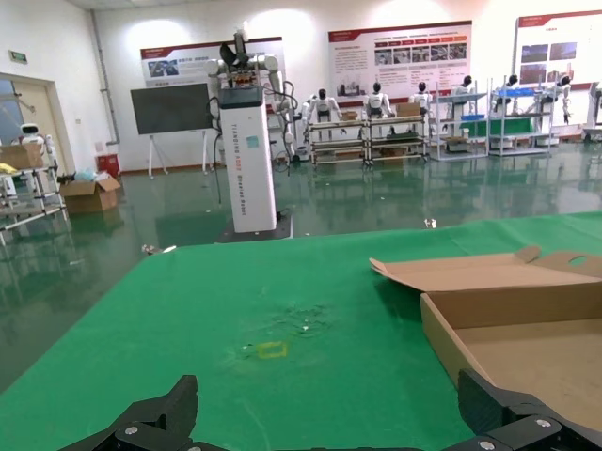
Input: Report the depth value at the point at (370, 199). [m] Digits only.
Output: 4.01
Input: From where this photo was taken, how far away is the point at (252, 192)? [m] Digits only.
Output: 2.85
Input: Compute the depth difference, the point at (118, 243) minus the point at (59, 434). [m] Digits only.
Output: 3.15
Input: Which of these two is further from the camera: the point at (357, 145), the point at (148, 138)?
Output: point at (148, 138)
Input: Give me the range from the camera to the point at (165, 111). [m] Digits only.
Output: 6.36
